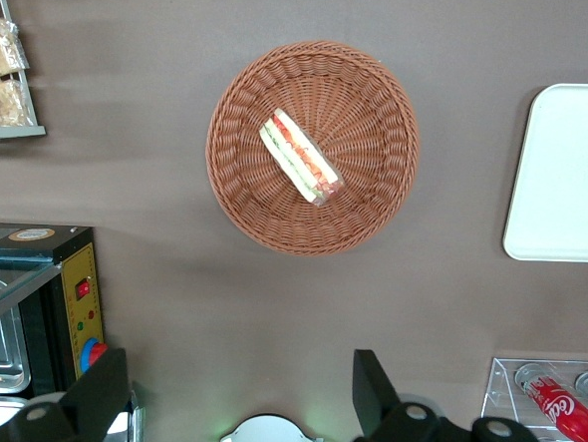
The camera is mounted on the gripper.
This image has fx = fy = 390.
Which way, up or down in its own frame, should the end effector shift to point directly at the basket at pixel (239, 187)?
It's up.
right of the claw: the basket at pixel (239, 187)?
no
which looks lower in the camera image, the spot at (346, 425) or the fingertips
The spot at (346, 425) is lower in the camera image.
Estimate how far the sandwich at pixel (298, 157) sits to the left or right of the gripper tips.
My estimate is 4.8 centimeters right.
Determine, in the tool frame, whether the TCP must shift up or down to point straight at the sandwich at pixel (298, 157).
The gripper should go up.
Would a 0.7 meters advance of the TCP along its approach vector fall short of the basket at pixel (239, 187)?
no
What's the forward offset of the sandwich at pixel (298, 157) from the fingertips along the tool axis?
Roughly 35.5 centimeters ahead of the tips.
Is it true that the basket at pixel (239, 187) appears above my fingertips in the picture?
Yes.
